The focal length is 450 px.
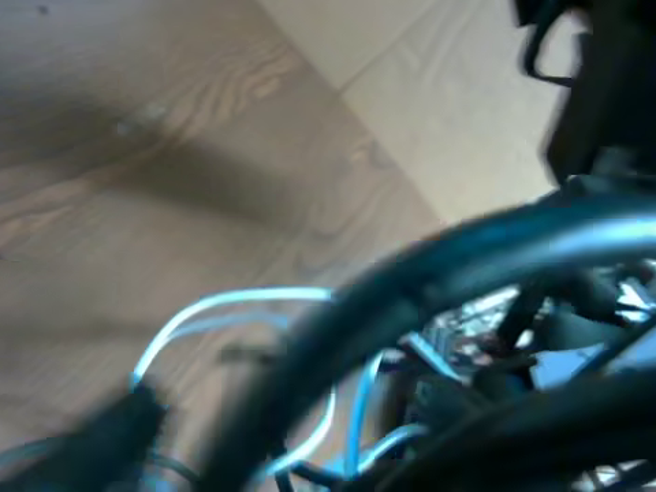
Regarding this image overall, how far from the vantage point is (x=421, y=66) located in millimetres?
828

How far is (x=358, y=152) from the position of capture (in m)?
0.828

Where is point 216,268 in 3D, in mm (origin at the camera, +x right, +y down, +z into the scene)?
(-110, 22, 429)

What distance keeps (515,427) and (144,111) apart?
492mm

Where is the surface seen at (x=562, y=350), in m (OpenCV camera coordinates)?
(0.195, 0.087, 0.386)

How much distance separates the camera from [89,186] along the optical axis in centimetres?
36.9

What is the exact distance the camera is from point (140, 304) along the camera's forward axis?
348 millimetres

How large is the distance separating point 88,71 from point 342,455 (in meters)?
0.462

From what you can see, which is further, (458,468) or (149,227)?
(149,227)

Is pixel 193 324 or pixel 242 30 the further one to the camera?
pixel 242 30

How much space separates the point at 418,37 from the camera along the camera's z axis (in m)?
0.806

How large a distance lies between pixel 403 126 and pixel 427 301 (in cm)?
87.5

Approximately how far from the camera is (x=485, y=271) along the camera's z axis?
63 mm

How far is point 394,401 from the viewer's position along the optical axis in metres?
0.520

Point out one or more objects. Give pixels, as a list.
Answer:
- thin white cord (248, 295)
- smeared black cord (438, 267)

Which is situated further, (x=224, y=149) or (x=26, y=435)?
(x=224, y=149)

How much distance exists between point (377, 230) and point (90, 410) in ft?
1.697

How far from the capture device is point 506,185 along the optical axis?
35.33 inches
